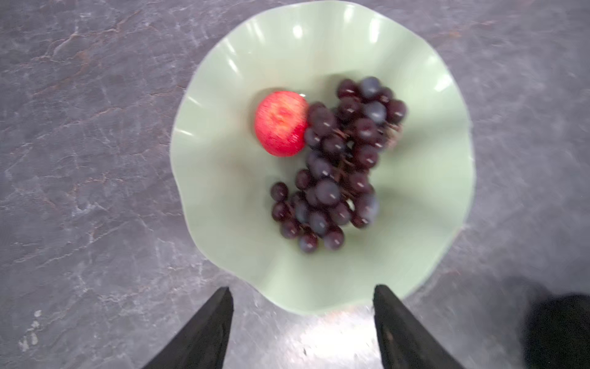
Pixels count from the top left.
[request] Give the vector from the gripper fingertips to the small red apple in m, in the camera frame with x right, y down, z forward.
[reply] (-0.013, -0.098, 0.077)
